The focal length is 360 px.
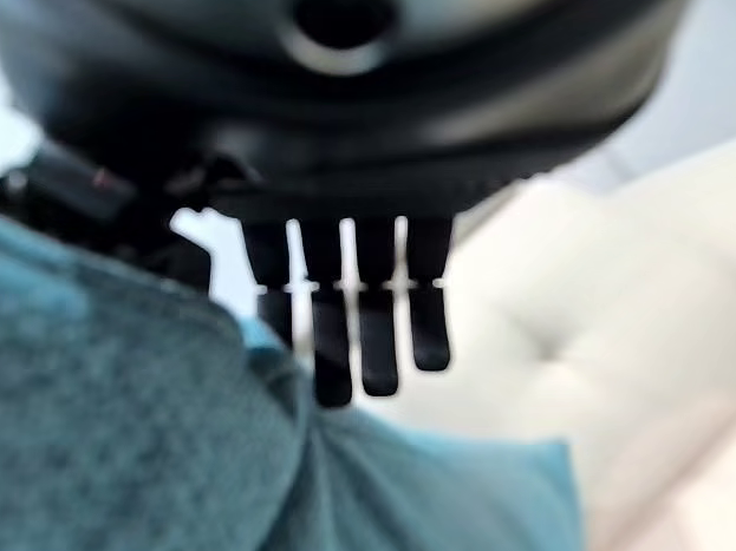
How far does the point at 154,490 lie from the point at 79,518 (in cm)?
1.2

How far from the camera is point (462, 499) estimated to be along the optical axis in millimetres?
158

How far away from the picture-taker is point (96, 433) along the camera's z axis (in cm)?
6.6

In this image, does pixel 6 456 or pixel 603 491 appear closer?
pixel 6 456

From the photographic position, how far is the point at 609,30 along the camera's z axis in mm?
44

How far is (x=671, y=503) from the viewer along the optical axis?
0.302 m

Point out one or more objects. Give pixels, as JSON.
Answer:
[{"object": "blue cushion", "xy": [121, 452]}]

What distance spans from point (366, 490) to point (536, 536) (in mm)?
98

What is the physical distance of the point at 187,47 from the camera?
0.042 metres

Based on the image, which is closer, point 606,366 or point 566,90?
point 566,90

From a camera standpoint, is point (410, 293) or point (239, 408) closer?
point (239, 408)

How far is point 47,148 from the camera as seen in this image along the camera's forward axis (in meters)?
0.092

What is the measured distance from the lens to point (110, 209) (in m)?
0.093

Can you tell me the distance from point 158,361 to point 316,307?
49 millimetres

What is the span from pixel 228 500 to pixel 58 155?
94mm

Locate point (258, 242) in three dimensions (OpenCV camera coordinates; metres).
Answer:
(-0.032, -0.010, 0.105)

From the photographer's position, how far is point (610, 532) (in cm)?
30.5

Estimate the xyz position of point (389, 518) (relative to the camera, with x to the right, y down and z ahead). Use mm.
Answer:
(9, 100, 144)
